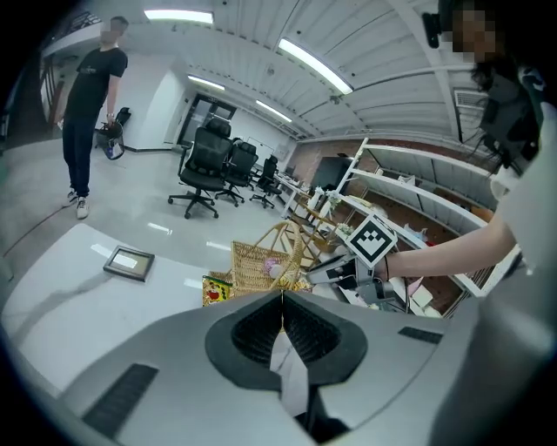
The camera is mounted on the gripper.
### Which sits in front relative to the camera, the spot at pixel 270,218 or the colourful flat packet at 217,289?
colourful flat packet at 217,289

### Measure the colourful flat packet at 217,289 to the spot at pixel 271,211, straight line. Use m. A rough figure will do.
2.8

### Okay, the spot at pixel 271,211 versus the spot at pixel 184,243: which one's closer to the camera?
spot at pixel 184,243

### how far away is the spot at pixel 345,217 from the spot at pixel 335,113
Use m. A rough figure will do.
2.6

### is the spot at pixel 345,217 nearer to camera compared to the spot at pixel 286,206
Reply YES or NO.
YES

### From where this photo was taken, how far away is the spot at pixel 335,113? Use m. A rough figure will do.
2.5

